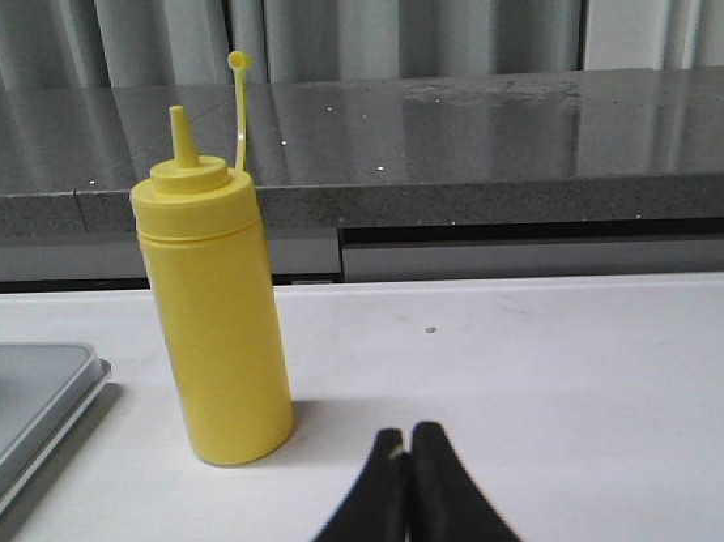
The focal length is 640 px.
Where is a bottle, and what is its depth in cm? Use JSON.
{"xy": [196, 209], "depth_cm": 31.0}
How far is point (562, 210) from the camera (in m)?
0.555
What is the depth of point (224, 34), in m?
1.104
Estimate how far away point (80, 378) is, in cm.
41.1
